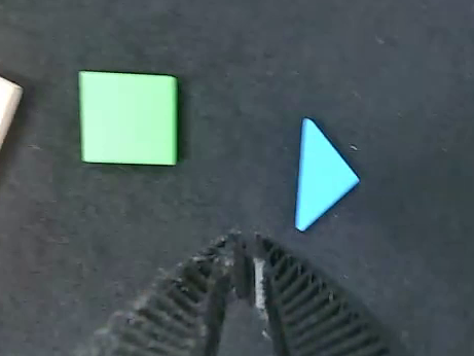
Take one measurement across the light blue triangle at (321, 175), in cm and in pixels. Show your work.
Physical size: about 2.7 cm
Edges: (298, 174), (359, 178)
Size in the image = sqrt((359 - 298)^2 + (178 - 174)^2) = 61 px
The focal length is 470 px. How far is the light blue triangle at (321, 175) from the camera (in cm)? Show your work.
Distance from the camera = focal length * physical size / size in the image = 470 * 2.7 / 61 = 20.8 cm
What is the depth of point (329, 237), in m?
0.218
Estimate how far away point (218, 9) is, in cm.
19.5
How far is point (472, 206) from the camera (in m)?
0.226
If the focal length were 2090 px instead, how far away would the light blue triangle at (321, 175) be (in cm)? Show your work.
Distance from the camera = focal length * physical size / size in the image = 2090 * 2.7 / 61 = 92.5 cm
